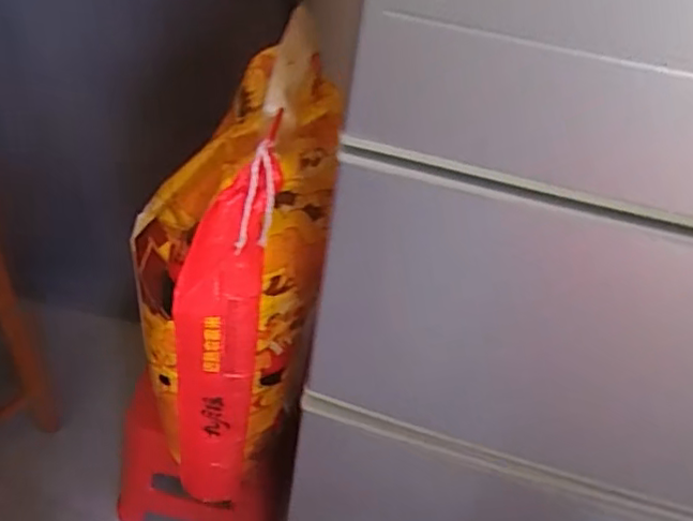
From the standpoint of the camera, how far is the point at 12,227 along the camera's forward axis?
137.5cm

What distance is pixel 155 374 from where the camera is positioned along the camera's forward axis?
840 mm

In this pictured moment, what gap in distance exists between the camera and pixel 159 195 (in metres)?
0.764

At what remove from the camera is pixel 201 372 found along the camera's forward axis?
0.797m

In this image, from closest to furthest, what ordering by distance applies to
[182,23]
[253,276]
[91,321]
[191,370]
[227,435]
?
[253,276] → [191,370] → [227,435] → [182,23] → [91,321]

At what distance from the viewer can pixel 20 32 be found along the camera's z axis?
1.307 metres

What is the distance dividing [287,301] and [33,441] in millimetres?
855

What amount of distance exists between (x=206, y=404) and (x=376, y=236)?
0.346m

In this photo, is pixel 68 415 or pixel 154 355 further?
pixel 68 415

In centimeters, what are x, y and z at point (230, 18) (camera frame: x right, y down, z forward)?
(-20.0, -40.5, 121.4)

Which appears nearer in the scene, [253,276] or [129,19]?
[253,276]

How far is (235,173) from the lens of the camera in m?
0.627

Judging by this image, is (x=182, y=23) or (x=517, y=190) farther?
(x=182, y=23)

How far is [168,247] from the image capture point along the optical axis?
2.373 feet

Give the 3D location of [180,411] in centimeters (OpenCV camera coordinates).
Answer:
(-21.3, 19.3, 85.9)

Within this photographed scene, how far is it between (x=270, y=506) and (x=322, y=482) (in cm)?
16.5

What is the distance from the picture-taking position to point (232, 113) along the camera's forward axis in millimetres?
834

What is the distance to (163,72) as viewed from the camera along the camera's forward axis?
4.414 ft

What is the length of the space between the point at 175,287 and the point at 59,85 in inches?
33.43

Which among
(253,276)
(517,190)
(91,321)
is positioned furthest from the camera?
(91,321)

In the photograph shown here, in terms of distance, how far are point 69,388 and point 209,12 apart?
0.786 meters

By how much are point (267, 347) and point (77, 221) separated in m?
0.809

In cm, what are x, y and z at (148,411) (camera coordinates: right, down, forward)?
(-29.8, 22.6, 100.2)
